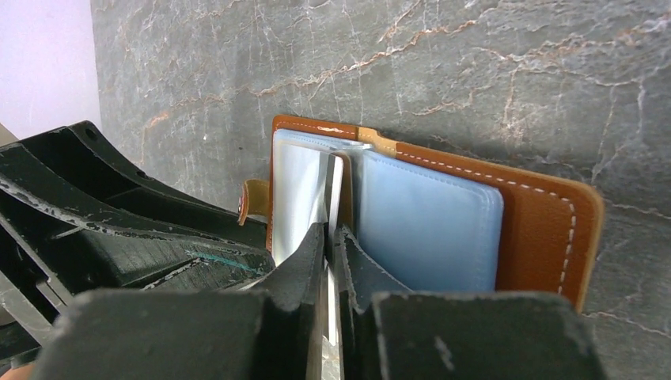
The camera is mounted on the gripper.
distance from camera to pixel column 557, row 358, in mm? 30
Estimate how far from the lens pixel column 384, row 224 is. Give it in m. 0.124
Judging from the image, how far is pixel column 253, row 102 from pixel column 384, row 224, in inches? 4.9
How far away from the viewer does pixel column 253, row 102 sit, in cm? 20.5
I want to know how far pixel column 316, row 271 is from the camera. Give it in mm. 92
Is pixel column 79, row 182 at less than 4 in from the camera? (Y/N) N
